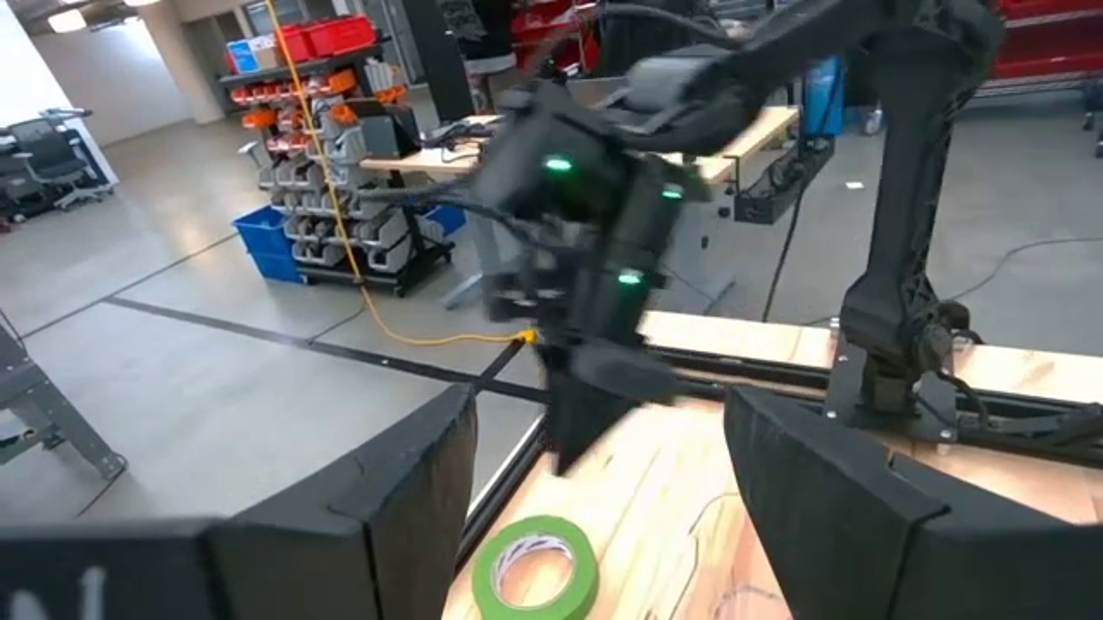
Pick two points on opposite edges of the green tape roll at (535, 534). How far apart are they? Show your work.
Actual size ≈ 12.1 cm
Opposite edges: (474, 568), (597, 568)
Apparent size = 597 − 474 = 123 px
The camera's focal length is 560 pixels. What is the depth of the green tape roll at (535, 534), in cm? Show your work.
Distance from the camera = focal length × actual size / apparent size = 560 × 12.1 / 123 = 55.1 cm
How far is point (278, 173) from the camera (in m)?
3.133
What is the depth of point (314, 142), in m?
2.812
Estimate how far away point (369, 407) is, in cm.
232.4
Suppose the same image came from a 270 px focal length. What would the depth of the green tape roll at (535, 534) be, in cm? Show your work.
Distance from the camera = focal length × actual size / apparent size = 270 × 12.1 / 123 = 26.6 cm
